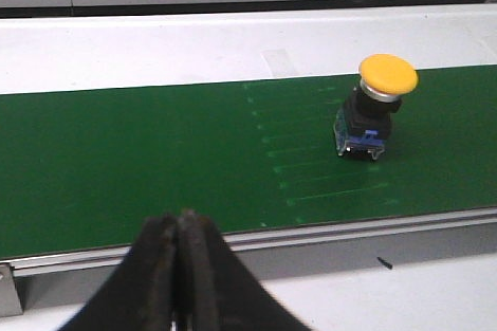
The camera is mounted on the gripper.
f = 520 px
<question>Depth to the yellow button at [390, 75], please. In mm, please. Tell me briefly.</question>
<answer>From the lens, the yellow button at [390, 75] is about 346 mm away.</answer>
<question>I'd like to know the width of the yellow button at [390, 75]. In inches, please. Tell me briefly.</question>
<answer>For the yellow button at [390, 75], the width is 1.4 in.</answer>
